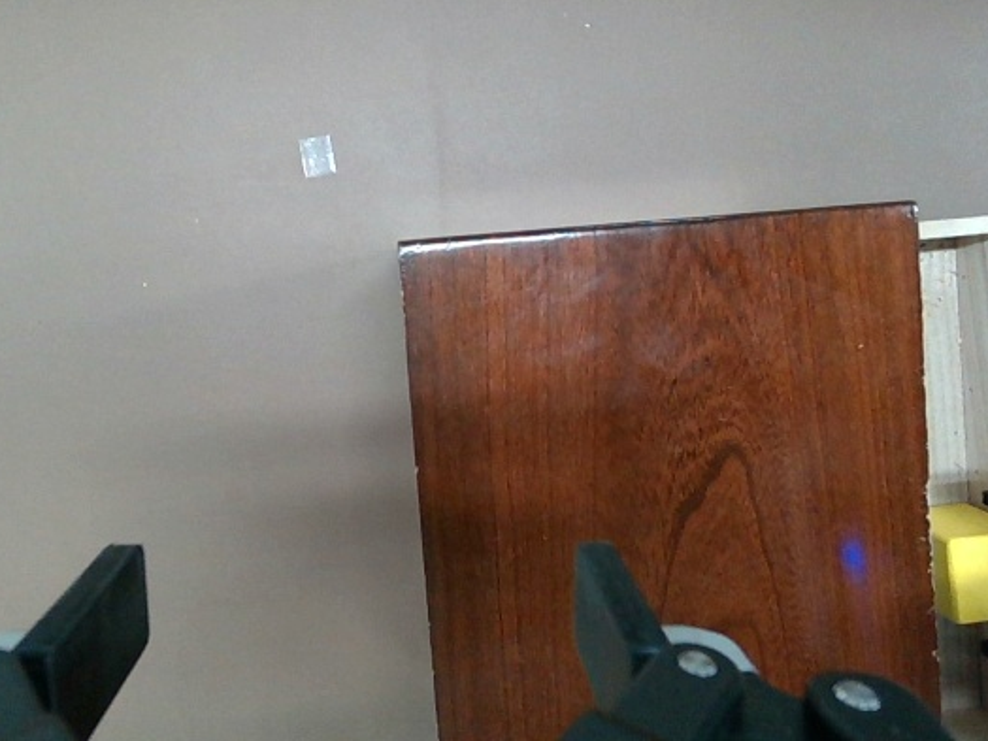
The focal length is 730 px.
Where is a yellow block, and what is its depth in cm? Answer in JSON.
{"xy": [966, 532], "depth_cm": 41.1}
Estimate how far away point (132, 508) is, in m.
0.58
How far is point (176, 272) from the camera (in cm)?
56.9
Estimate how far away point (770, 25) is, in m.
0.56
